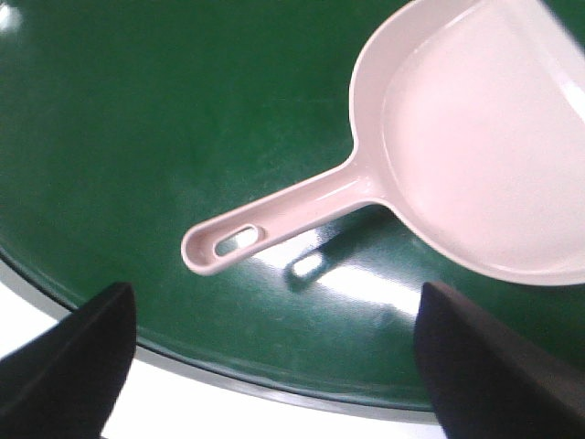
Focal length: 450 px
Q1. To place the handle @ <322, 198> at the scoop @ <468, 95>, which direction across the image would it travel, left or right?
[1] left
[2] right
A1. 2

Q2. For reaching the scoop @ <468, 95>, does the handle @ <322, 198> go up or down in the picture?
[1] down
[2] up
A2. 2

